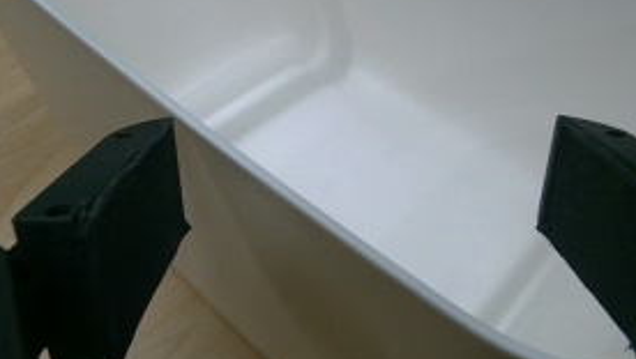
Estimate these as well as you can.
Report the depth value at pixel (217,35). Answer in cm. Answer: 28.9 cm
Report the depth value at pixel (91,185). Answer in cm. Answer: 7.7 cm
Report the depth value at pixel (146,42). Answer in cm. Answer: 26.6 cm
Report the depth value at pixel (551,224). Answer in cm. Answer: 10.0 cm
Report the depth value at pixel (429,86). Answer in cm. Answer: 28.3 cm
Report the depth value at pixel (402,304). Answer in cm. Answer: 8.1 cm
